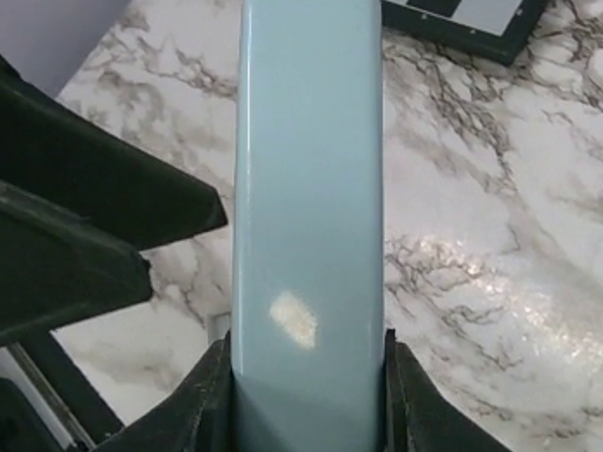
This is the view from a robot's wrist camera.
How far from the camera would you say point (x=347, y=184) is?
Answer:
I'd estimate 12.6 cm.
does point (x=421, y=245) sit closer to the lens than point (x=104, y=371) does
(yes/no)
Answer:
Yes.
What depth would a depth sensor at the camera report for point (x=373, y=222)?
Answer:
12.5 cm.
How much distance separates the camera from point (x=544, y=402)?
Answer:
I'd estimate 35.0 cm.
